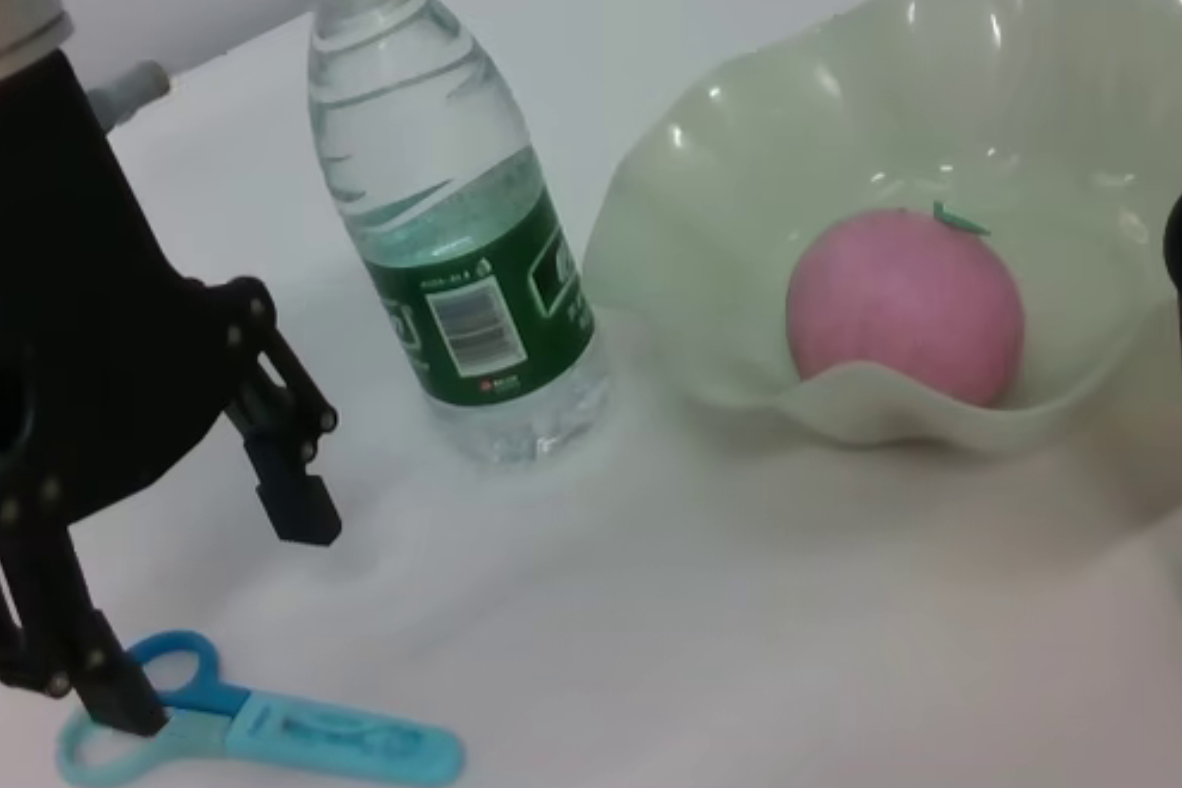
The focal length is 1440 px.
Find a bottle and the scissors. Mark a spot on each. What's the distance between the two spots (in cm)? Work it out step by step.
Bottle: at (428, 163), depth ≈ 39.4 cm
Scissors: at (223, 722), depth ≈ 39.1 cm
Difference across the image ≈ 16.0 cm
Depth difference = 39.4 - 39.1 = 0.3 cm
Distance = √(difference across the image² + depth difference²) = √(16.0² + 0.3²) = 16.0 cm
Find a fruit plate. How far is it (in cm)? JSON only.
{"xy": [1054, 103], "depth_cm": 48.0}
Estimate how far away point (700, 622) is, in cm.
37.6
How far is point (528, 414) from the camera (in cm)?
43.7
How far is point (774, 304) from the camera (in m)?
0.46
